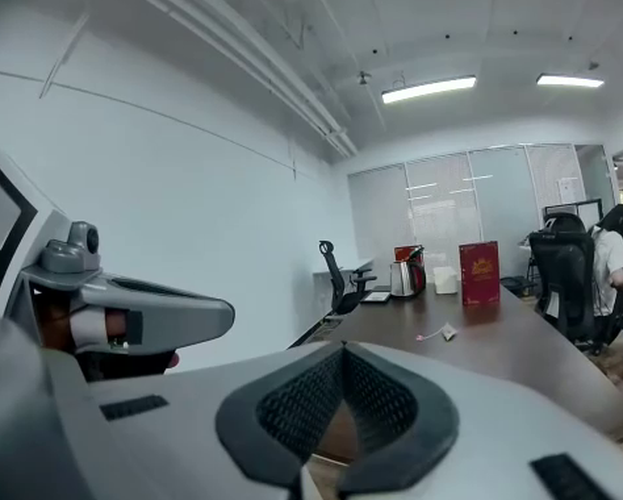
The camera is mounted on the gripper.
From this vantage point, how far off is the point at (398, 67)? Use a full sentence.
The point at (398, 67) sits 1968 millimetres from the camera.
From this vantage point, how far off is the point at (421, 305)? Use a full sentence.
The point at (421, 305) sits 830 millimetres from the camera.
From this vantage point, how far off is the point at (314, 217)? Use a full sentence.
The point at (314, 217) sits 2891 millimetres from the camera.
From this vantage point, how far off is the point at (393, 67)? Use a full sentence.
The point at (393, 67) sits 1997 millimetres from the camera.
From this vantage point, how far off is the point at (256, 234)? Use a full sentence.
The point at (256, 234) sits 1905 millimetres from the camera.
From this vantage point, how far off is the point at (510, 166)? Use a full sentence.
The point at (510, 166) sits 2107 millimetres from the camera.
